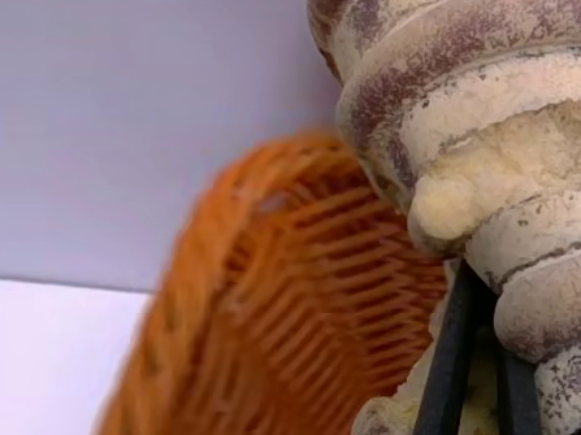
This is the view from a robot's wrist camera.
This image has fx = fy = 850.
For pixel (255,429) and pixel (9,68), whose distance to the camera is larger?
Pixel (9,68).
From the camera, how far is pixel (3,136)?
About 11.3 in.
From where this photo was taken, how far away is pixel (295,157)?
About 9.0 in.
